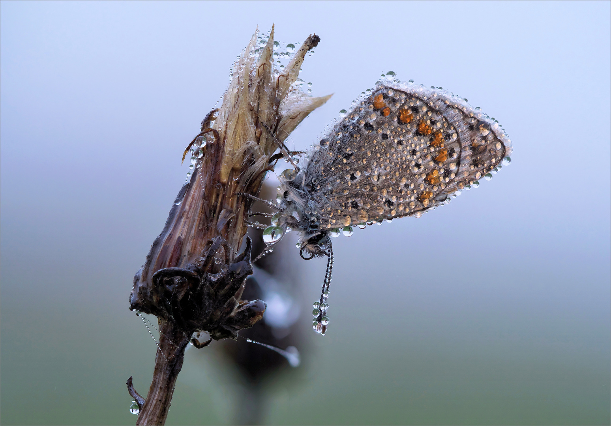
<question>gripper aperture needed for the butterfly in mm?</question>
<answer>9 millimeters.</answer>
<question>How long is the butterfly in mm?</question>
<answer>18 millimeters.</answer>
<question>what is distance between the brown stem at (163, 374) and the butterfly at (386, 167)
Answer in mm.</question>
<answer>20 millimeters.</answer>
